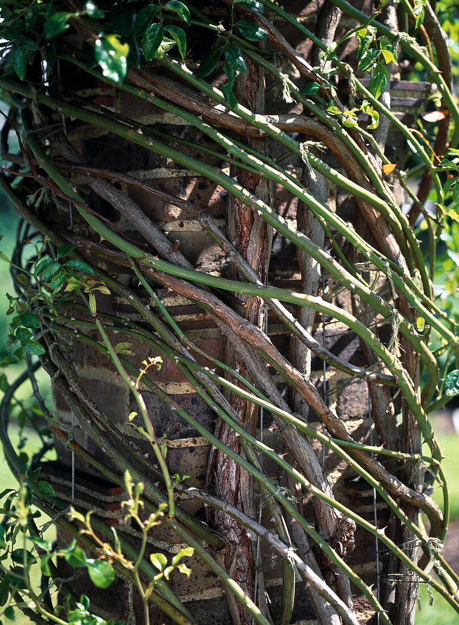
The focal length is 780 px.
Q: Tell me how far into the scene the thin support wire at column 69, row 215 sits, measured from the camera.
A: Its depth is about 1214 mm.
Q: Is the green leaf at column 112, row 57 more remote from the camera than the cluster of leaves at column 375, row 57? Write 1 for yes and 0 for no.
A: 0
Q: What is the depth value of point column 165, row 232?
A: About 1086 mm.
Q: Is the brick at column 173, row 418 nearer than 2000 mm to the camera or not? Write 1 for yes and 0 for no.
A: 1
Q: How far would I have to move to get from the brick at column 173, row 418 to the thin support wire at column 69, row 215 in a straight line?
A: I'd say 368 mm.
